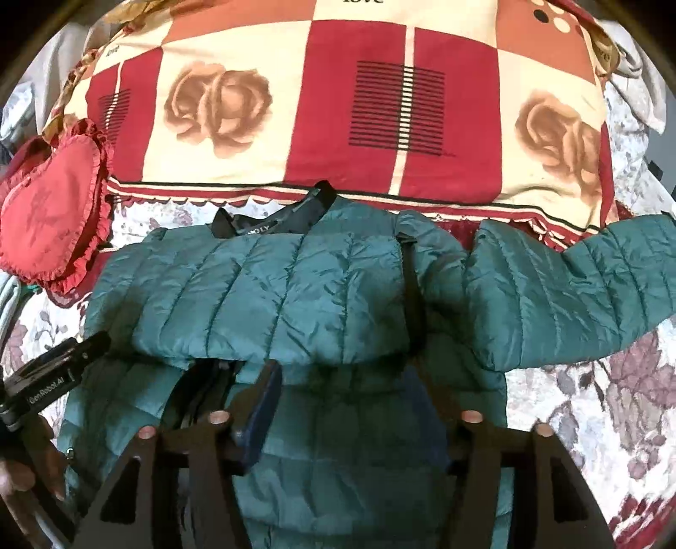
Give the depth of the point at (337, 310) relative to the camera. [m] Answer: Maybe 0.182 meters.
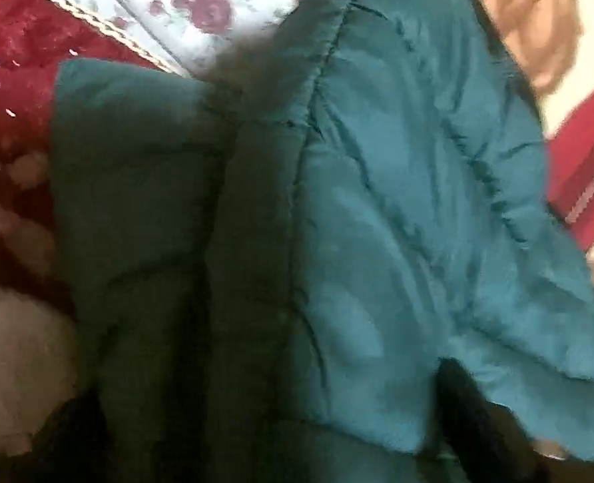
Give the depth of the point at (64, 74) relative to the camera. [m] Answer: Maybe 0.102 meters.
